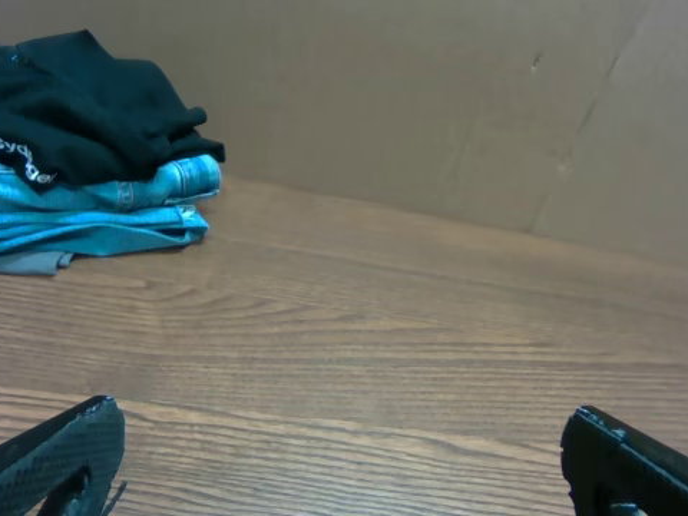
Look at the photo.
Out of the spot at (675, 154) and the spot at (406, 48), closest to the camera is the spot at (406, 48).
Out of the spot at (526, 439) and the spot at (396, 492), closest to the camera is the spot at (396, 492).
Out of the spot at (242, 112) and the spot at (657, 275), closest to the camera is the spot at (242, 112).
